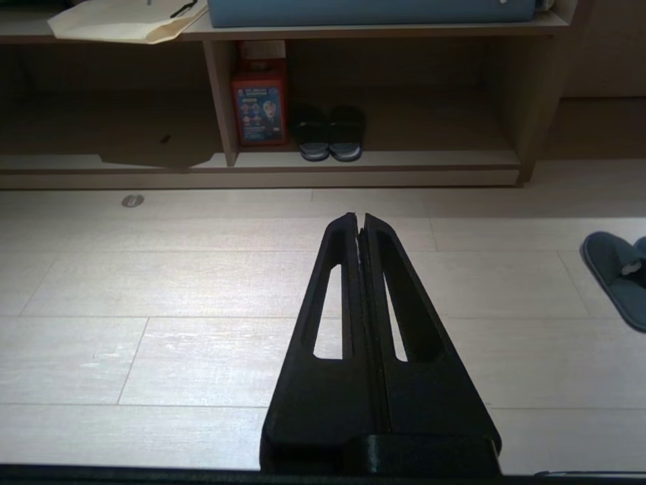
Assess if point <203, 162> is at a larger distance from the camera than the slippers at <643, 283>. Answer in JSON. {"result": true}
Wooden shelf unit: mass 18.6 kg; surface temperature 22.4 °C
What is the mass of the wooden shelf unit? The wooden shelf unit has a mass of 18.6 kg.
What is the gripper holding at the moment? Nothing, it's empty
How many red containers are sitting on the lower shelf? There is one red container on the lower shelf.
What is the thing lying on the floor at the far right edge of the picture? A dark slipper or sandal
